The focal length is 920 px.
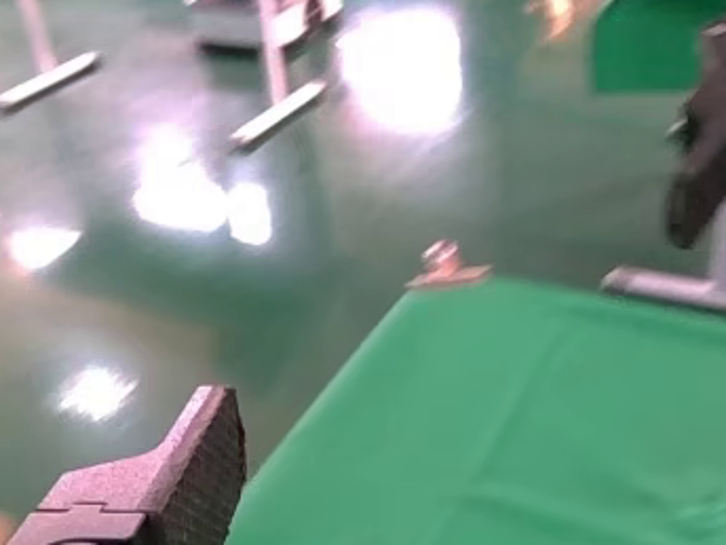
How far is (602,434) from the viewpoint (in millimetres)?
668

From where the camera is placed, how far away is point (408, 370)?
74.7 centimetres

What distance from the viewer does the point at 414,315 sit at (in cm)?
81.2

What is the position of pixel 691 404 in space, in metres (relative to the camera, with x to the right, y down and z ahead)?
(0.256, 0.102, 0.686)

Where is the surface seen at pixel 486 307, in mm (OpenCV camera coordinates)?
(111, 31, 816)

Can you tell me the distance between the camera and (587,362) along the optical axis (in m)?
0.740

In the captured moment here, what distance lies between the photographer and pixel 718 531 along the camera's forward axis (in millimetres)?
580

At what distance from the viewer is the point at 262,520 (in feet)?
2.053

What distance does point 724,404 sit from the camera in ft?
2.238

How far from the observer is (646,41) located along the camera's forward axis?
1662 mm

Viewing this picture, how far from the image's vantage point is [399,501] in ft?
2.068
